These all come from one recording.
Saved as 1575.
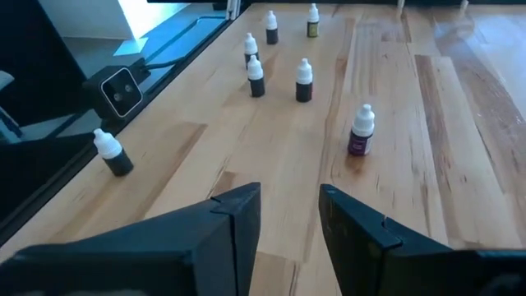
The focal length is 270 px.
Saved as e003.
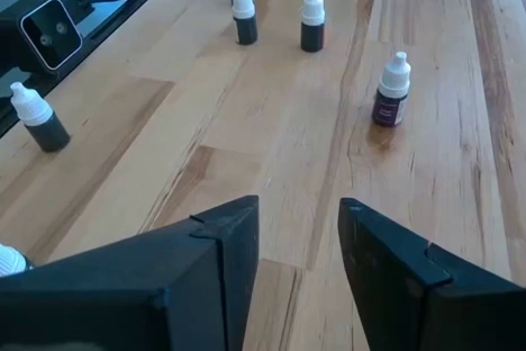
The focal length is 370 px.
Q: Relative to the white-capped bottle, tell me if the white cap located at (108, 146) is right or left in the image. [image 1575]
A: Left
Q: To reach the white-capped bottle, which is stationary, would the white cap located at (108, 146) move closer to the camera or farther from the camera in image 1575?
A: Farther
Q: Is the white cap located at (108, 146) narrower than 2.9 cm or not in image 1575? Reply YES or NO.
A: YES
